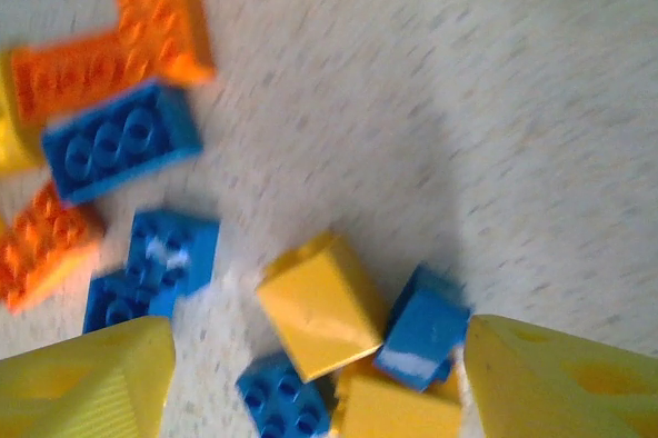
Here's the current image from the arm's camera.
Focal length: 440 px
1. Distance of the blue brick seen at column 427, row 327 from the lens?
14.3 cm.
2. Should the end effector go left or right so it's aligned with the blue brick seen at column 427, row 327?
Right.
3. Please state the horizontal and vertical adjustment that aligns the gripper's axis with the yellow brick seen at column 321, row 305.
Right 0.2 cm, then down 3.6 cm.
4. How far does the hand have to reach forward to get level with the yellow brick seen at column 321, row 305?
4.9 cm.
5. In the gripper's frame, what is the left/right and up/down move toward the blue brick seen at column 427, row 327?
Right 3.7 cm, then down 3.6 cm.
